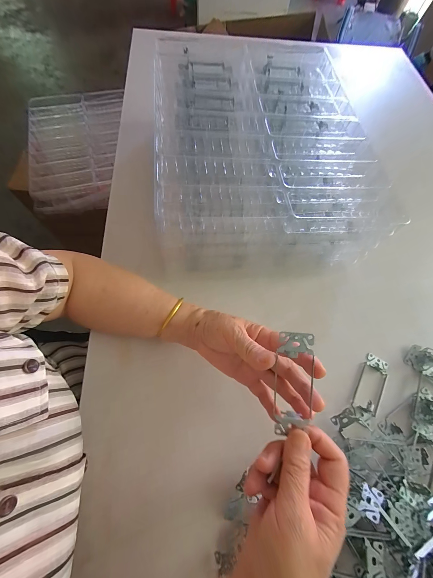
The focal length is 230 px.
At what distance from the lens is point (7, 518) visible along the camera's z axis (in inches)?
6.92

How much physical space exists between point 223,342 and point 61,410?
0.18m

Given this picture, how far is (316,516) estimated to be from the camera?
0.19 m

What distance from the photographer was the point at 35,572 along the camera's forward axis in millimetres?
173

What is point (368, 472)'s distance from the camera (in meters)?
0.29

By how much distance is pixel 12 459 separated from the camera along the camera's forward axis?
178 millimetres

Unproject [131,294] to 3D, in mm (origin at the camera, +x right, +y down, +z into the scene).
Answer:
(-119, 8, 320)

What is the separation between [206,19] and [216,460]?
2139 mm

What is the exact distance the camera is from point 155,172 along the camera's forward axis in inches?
11.16

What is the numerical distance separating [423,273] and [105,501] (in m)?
0.61

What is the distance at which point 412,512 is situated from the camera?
0.28 meters

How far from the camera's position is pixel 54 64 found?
190.2 cm

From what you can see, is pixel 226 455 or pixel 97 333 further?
pixel 97 333

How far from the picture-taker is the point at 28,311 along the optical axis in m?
0.25

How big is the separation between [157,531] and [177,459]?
0.233 ft

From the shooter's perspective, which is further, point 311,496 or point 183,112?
point 183,112

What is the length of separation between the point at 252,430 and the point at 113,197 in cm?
51.9

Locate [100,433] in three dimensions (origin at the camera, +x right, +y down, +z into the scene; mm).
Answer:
(-160, 198, 314)

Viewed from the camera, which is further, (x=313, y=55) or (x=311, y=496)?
(x=313, y=55)

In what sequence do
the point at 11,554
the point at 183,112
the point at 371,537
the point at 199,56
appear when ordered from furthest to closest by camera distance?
the point at 199,56 > the point at 183,112 > the point at 371,537 > the point at 11,554

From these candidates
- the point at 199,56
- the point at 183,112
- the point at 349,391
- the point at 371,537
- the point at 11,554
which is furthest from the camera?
the point at 199,56

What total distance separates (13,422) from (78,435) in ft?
0.25

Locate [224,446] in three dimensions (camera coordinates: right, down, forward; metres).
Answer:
(0.012, 0.219, 0.317)
